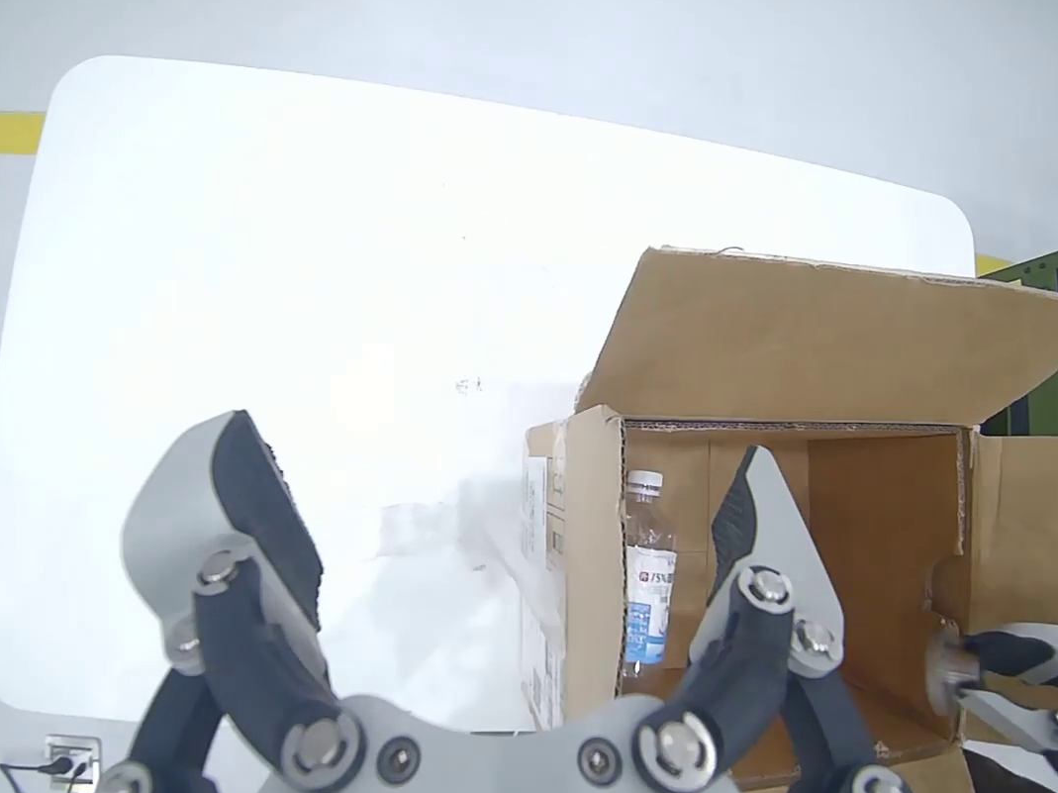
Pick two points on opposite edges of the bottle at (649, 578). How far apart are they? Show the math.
Actual size ~ 16.0 cm
Edge pixels: (648, 666), (652, 471)
Apparent size = sqrt((652 - 648)**2 + (666 - 471)**2) = 195 px
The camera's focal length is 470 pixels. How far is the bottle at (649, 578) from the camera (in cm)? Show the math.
Depth = focal length * actual size / apparent size = 470 * 16.0 / 195 = 38.6 cm
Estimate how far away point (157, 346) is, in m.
0.399
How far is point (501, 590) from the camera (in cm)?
43.7
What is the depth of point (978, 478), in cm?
32.5
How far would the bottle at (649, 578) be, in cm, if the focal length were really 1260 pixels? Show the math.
Depth = focal length * actual size / apparent size = 1260 * 16.0 / 195 = 103.4 cm
